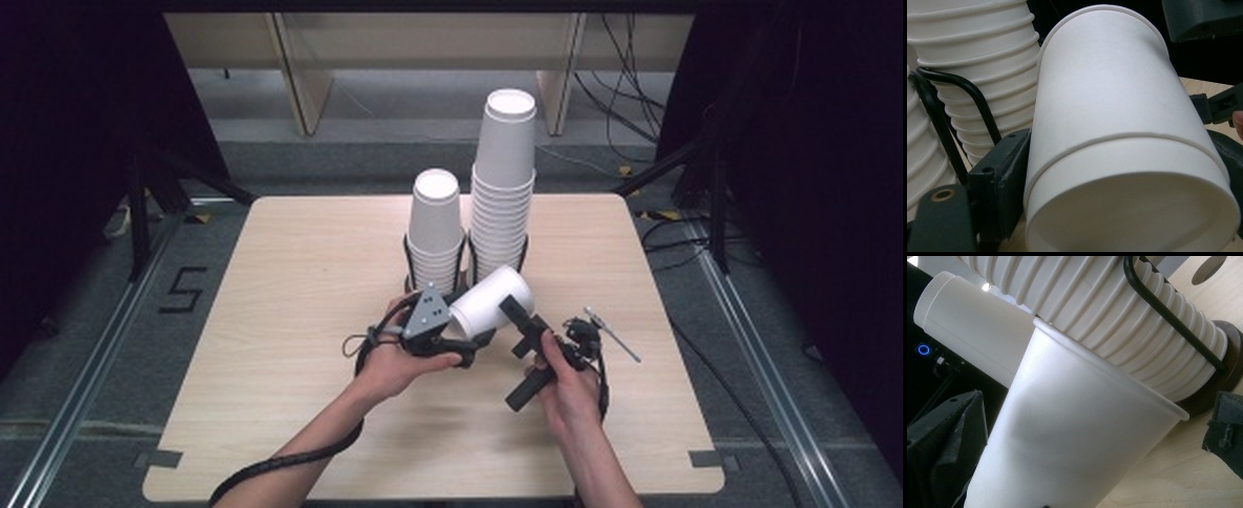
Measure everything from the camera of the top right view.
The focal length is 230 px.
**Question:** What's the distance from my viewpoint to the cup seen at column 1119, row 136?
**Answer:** about 5.6 centimeters

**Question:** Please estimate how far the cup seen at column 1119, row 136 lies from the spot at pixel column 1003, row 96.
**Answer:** about 12.2 centimeters

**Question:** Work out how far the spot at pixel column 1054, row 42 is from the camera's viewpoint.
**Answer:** about 10.9 centimeters

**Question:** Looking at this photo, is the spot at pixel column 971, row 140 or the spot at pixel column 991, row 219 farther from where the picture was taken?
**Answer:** the spot at pixel column 971, row 140

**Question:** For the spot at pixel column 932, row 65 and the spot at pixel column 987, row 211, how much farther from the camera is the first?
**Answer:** about 7.9 centimeters

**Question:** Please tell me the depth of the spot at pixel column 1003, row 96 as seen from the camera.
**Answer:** about 16.0 centimeters

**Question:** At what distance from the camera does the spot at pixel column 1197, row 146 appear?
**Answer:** about 5.9 centimeters

